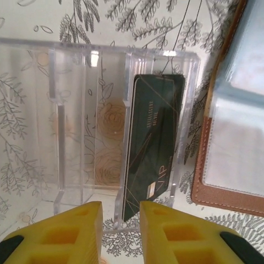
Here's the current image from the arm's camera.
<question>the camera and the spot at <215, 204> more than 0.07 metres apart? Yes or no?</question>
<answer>Yes.</answer>
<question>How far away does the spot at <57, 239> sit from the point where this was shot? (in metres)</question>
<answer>Approximately 0.070 metres.</answer>
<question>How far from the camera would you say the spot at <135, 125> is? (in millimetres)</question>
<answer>Approximately 112 millimetres.</answer>
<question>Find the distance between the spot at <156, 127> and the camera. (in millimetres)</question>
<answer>Approximately 125 millimetres.</answer>
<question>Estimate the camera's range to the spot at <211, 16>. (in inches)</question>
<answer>Approximately 5.5 inches.</answer>
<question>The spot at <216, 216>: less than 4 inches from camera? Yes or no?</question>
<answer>No.</answer>
